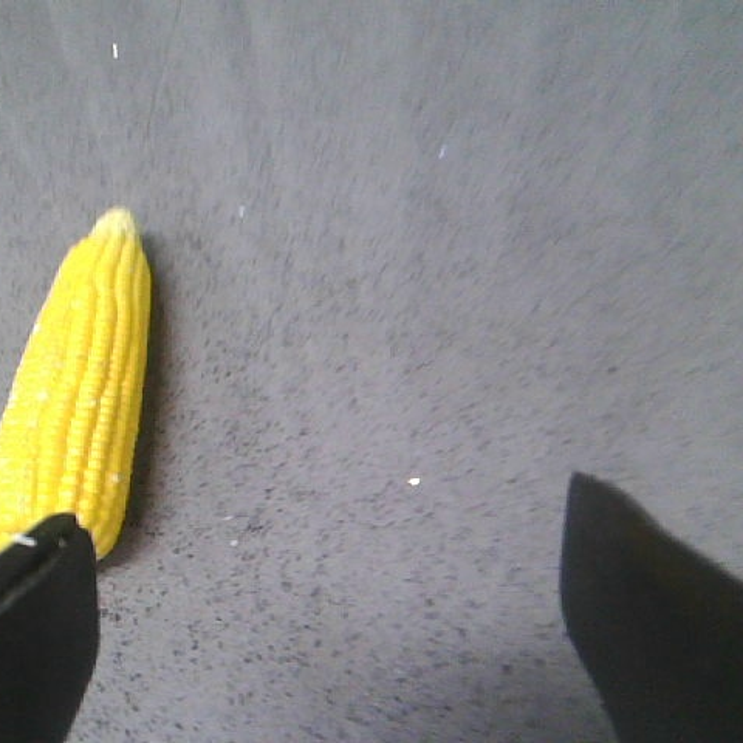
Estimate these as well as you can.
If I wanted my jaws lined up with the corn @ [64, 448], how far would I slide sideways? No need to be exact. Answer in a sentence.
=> The lateral shift required before the jaws line up with the corn @ [64, 448] is 10 cm to the left.
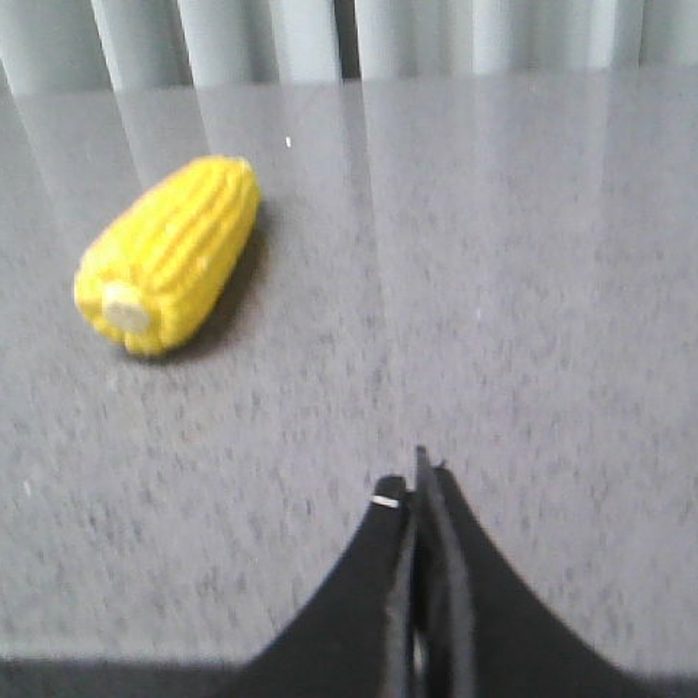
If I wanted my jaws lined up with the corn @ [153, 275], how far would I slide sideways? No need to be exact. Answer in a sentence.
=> The lateral shift required before the jaws line up with the corn @ [153, 275] is 10 cm to the left.
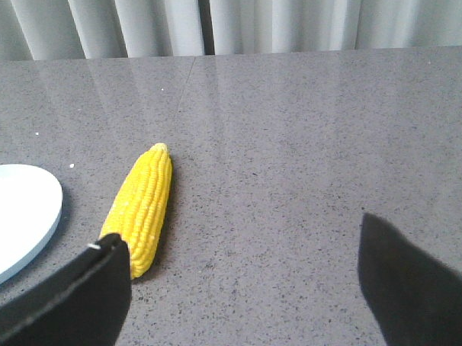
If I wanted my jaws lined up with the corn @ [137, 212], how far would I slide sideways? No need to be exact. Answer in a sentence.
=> The lateral shift required before the jaws line up with the corn @ [137, 212] is 10 cm to the left.
